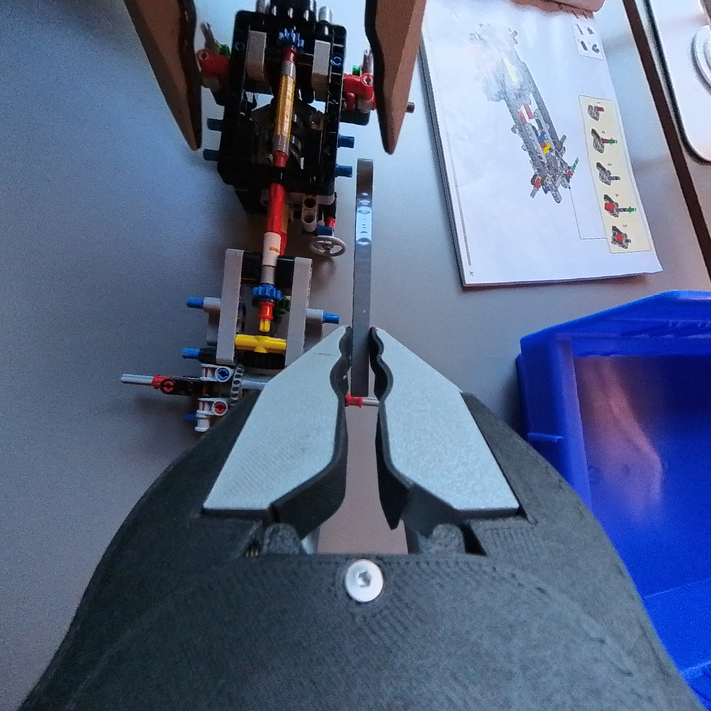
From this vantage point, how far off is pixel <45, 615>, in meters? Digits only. 0.151
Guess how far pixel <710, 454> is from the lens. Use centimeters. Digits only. 26.7
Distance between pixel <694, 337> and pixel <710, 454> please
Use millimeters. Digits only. 136
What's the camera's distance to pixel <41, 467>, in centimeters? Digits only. 16.0
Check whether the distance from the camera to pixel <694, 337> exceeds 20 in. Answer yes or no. no
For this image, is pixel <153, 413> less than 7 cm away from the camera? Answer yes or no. no
